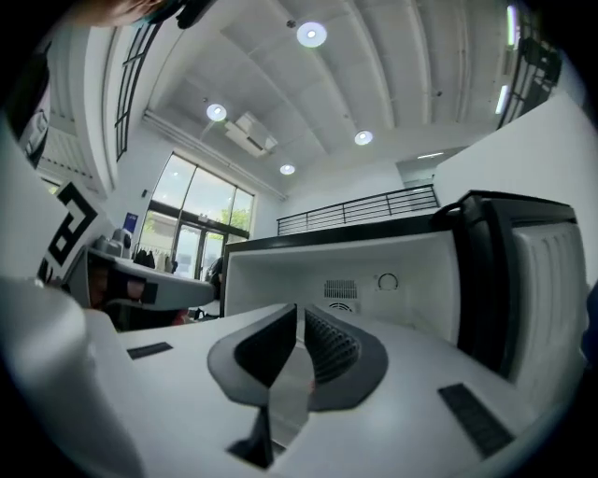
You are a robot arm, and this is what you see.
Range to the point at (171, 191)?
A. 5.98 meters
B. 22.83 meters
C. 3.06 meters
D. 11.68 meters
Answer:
C.
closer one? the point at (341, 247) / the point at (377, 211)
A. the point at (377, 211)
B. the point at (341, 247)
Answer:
B.
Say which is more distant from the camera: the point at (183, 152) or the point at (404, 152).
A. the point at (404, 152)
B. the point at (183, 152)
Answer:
A.
